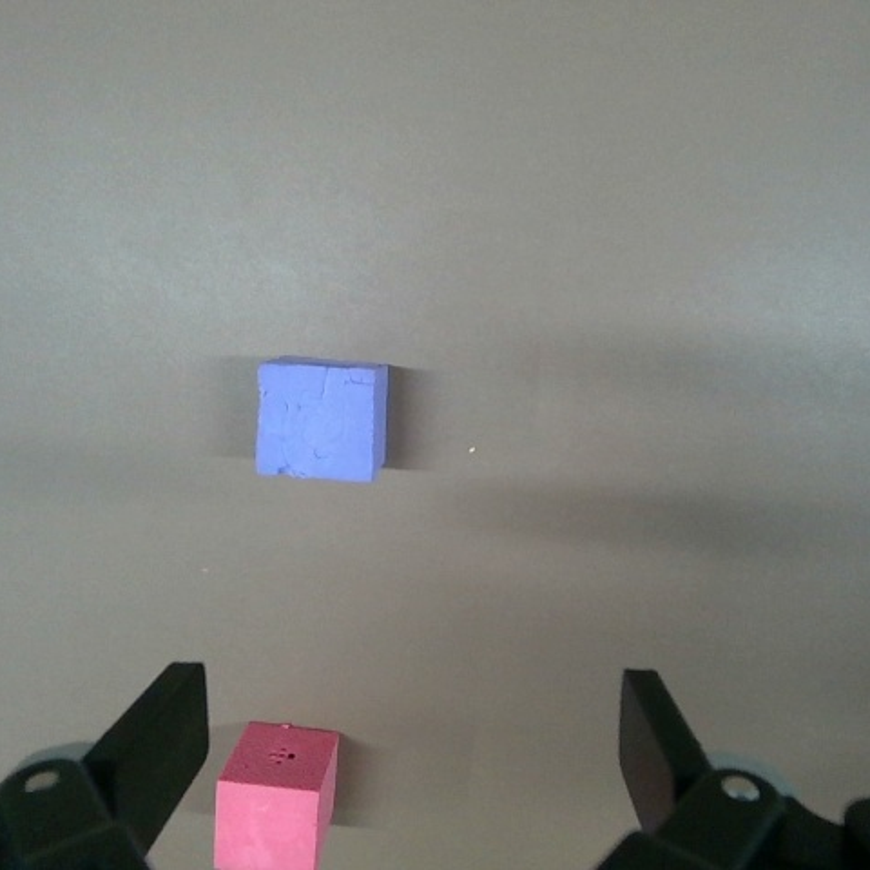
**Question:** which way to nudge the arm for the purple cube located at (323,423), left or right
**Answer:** Left

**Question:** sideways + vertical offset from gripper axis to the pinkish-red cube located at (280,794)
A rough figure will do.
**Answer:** Left 92 millimetres, then down 159 millimetres

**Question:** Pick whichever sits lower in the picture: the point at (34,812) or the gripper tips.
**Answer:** The point at (34,812)

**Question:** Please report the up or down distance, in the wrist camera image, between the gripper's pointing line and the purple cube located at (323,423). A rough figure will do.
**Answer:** Up 55 millimetres

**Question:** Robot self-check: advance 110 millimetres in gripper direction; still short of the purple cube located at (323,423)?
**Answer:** Yes

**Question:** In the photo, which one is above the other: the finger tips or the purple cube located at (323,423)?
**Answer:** The purple cube located at (323,423)

